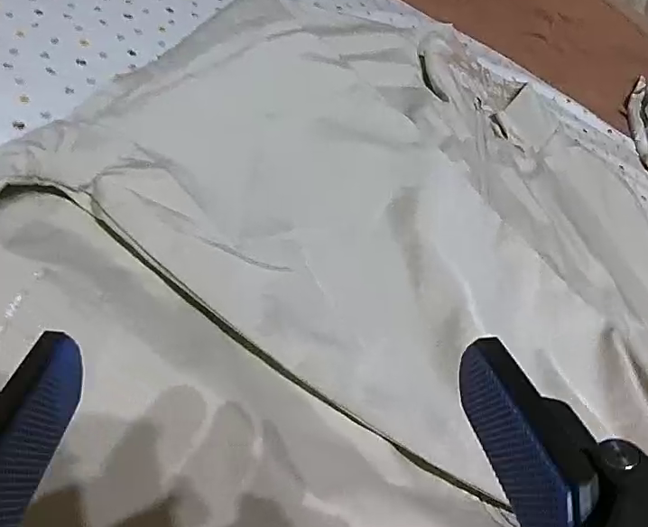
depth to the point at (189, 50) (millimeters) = 393
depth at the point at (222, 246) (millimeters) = 302
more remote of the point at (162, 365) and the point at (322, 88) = point at (322, 88)
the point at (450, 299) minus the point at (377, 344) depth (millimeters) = 48
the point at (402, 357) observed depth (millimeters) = 313
